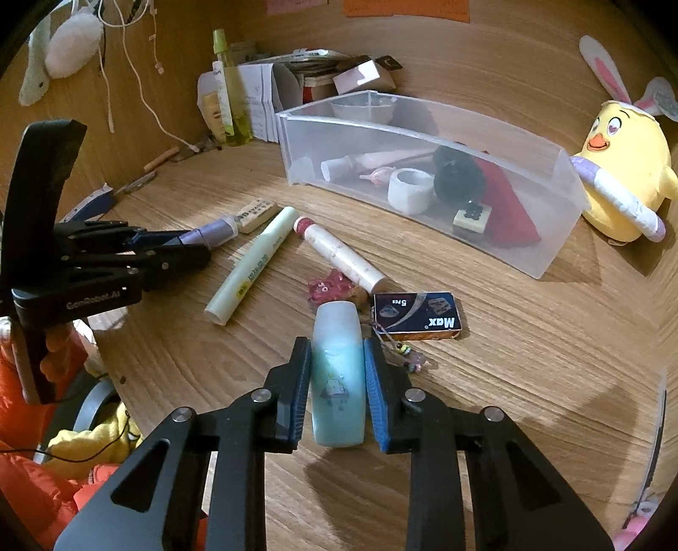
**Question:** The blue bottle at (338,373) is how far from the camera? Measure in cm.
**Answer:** 10.0 cm

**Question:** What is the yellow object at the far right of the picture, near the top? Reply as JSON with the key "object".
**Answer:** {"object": "plush chick toy with bunny ears"}

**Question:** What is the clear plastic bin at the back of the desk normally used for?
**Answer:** Storing small items

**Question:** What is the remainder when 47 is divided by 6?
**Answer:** 5

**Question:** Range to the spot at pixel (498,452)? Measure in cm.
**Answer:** 4.6 cm

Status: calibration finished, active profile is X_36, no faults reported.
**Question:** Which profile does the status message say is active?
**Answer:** The active profile is X_36.

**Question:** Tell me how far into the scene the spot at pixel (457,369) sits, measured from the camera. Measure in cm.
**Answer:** 12.1 cm

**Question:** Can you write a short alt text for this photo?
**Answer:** A gripper reaches over a cluttered wooden desk with assorted small items on it.

